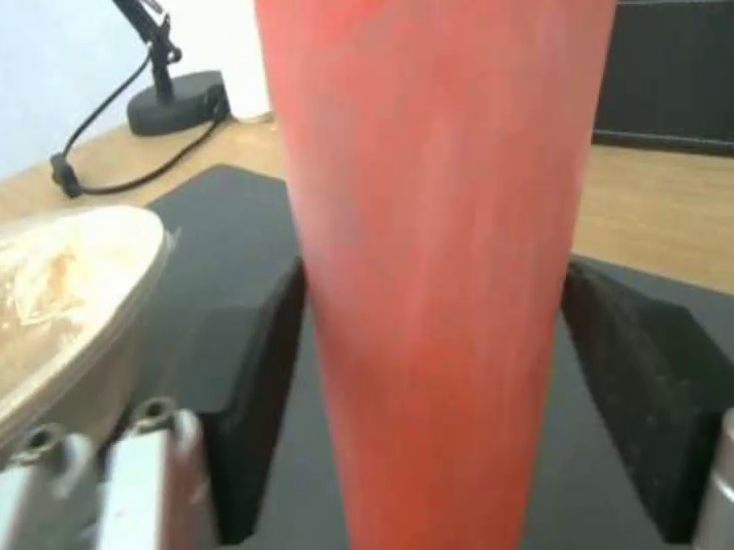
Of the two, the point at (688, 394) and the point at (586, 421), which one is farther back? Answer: The point at (586, 421).
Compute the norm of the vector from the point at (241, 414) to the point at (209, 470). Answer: 0.9 cm.
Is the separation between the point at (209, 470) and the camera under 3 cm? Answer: No.
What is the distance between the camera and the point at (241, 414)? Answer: 8.5 cm.
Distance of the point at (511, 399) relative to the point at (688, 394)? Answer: 3.7 cm.
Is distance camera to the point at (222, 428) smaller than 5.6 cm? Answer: No.
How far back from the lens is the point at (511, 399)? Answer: 11.0 cm.
